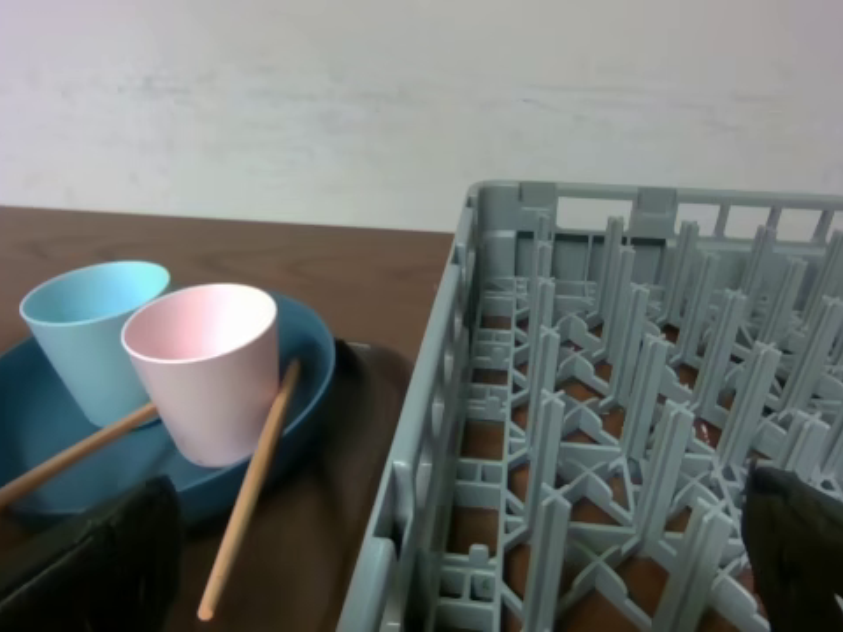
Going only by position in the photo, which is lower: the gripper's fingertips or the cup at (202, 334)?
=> the gripper's fingertips
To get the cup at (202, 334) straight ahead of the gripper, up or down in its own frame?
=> down
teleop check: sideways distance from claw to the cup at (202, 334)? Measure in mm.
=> left: 144 millimeters
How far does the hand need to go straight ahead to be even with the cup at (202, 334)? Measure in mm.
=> ~220 millimeters
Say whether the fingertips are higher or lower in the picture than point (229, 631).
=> higher
